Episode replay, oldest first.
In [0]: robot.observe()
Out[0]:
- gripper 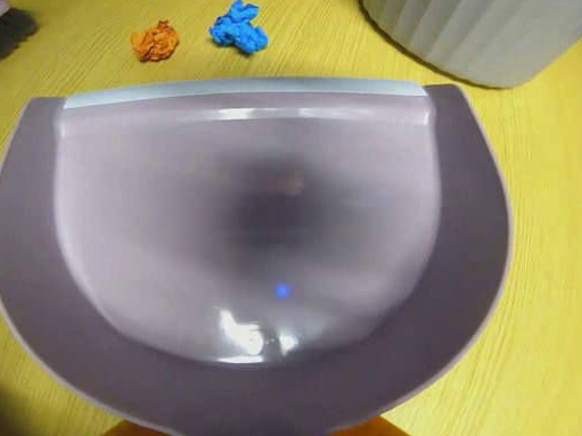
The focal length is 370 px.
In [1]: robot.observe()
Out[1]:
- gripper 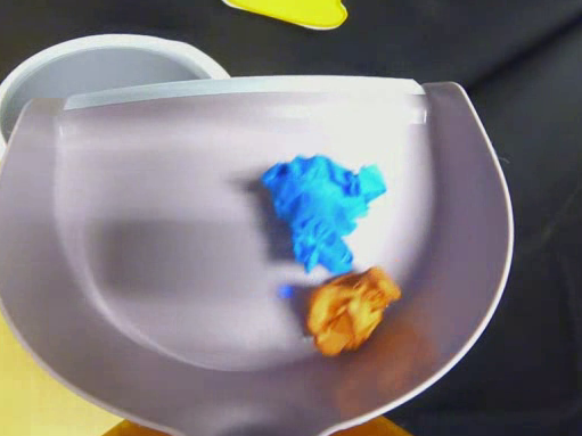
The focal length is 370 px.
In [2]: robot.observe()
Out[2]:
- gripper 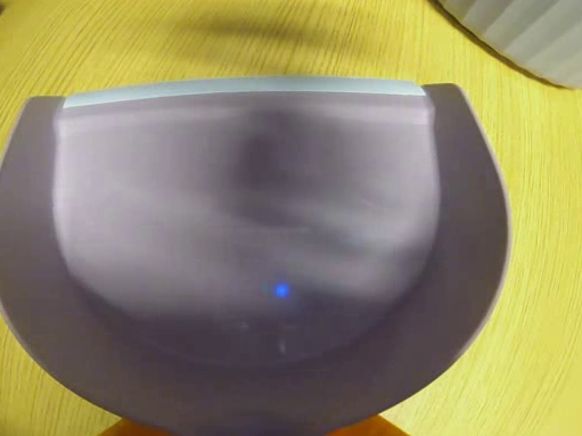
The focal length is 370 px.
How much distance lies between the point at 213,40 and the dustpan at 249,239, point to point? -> 114 mm
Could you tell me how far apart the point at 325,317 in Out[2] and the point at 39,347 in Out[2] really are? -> 107 mm
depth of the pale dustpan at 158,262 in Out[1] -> 143 mm
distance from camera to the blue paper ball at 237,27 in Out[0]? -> 232 mm
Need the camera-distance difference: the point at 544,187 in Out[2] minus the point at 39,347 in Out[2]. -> 77 mm
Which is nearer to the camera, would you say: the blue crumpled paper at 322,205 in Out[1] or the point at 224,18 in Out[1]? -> the blue crumpled paper at 322,205 in Out[1]
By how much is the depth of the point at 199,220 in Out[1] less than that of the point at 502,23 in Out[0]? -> 34 mm
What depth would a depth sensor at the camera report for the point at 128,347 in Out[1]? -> 124 mm
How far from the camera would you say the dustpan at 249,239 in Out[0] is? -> 151 mm
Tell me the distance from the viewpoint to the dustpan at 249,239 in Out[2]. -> 145 mm
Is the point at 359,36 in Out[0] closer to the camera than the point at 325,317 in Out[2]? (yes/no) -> no
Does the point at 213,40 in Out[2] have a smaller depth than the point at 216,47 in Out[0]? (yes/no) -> yes
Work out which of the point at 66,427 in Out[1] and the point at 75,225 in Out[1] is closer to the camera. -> the point at 75,225 in Out[1]
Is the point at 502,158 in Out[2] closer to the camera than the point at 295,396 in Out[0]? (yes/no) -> no
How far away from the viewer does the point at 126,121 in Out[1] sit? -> 151 mm
